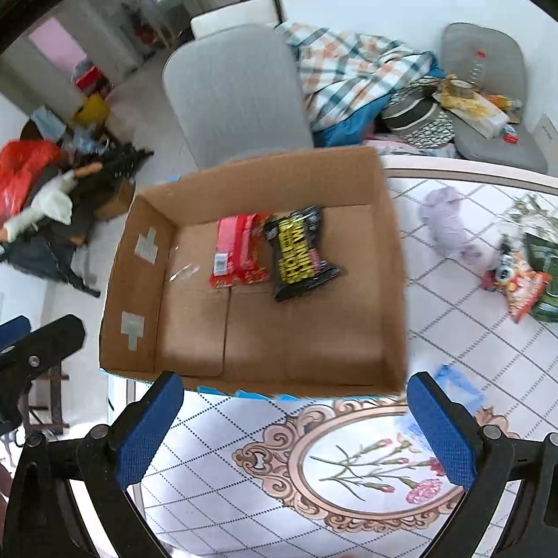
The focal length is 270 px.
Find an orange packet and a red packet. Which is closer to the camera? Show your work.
Orange packet: pixel (522, 288), depth ≈ 24.7 cm
Red packet: pixel (237, 251), depth ≈ 33.8 cm
Depths: 24.7 < 33.8
Closer: orange packet
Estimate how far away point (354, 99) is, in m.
0.64
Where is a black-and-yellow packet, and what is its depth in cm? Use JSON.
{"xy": [299, 255], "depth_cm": 32.5}
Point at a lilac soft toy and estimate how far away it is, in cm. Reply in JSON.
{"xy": [447, 222], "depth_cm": 28.5}
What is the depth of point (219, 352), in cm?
34.2
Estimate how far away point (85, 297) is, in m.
1.42
